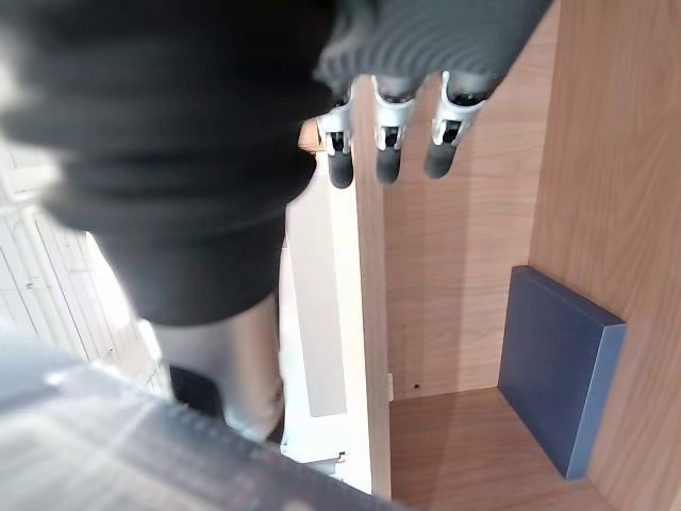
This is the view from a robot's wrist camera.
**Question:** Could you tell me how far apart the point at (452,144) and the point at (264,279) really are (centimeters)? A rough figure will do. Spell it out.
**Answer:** nine centimetres

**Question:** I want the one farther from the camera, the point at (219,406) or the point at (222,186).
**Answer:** the point at (219,406)

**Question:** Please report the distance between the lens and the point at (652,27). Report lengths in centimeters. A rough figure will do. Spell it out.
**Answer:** thirty-three centimetres

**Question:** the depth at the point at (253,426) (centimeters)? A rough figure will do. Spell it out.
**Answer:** fifteen centimetres

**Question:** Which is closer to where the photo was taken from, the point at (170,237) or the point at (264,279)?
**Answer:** the point at (170,237)

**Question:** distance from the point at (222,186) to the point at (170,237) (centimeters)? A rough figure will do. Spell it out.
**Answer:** two centimetres

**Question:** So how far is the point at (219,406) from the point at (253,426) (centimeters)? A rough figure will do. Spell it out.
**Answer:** two centimetres

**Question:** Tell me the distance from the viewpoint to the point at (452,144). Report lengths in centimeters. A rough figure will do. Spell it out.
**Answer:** thirteen centimetres

